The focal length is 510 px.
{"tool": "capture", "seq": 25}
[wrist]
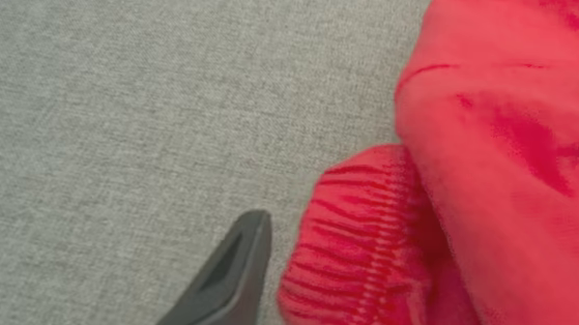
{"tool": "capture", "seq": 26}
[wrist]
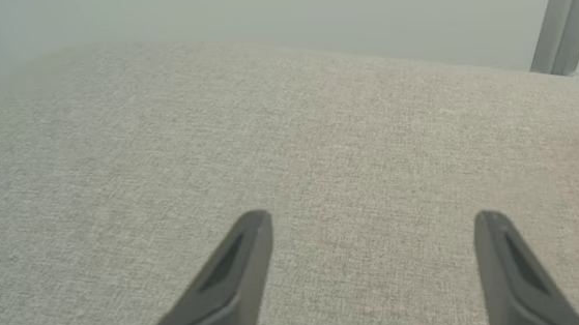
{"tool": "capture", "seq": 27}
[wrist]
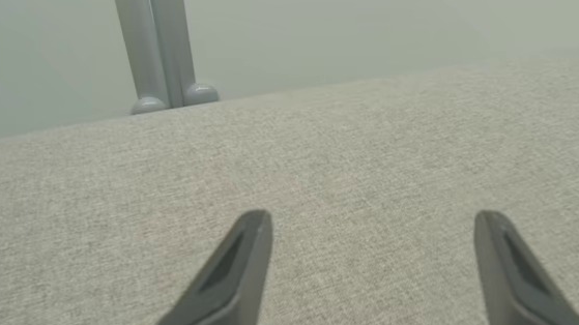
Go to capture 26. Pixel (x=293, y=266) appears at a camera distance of 23 centimeters.
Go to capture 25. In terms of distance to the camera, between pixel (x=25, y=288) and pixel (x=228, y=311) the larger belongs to pixel (x=25, y=288).
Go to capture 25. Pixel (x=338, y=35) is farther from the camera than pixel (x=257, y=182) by 4 centimeters.
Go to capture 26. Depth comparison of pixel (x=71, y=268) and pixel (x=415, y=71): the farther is pixel (x=415, y=71).
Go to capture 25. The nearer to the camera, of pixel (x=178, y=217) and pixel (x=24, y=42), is pixel (x=178, y=217).
